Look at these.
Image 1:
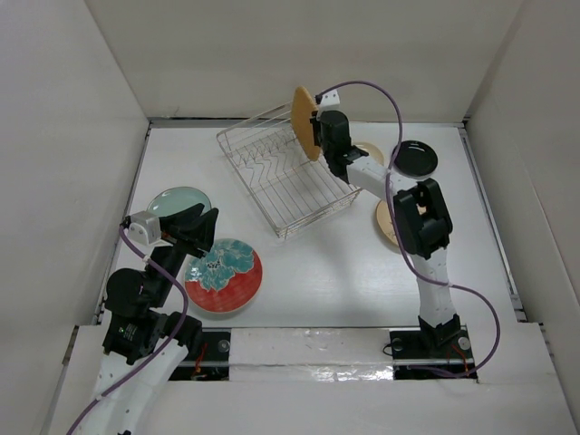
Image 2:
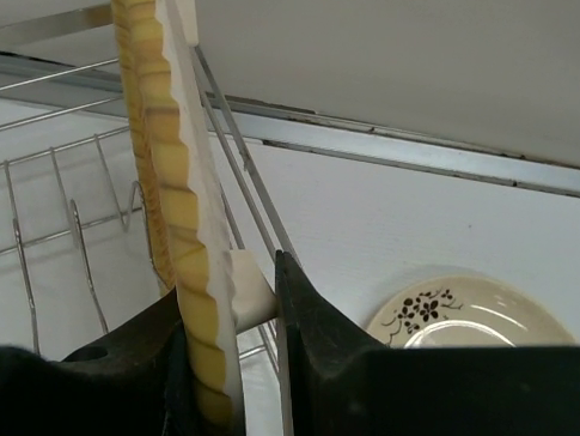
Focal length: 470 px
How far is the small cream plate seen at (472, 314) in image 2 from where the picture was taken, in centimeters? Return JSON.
{"value_cm": 30.8}

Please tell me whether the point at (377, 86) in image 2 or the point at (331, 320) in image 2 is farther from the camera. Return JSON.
{"value": "point at (377, 86) in image 2"}

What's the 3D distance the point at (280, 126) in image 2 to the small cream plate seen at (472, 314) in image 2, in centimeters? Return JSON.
{"value_cm": 19.1}

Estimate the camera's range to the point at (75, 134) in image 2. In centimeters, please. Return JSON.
{"value_cm": 33.9}

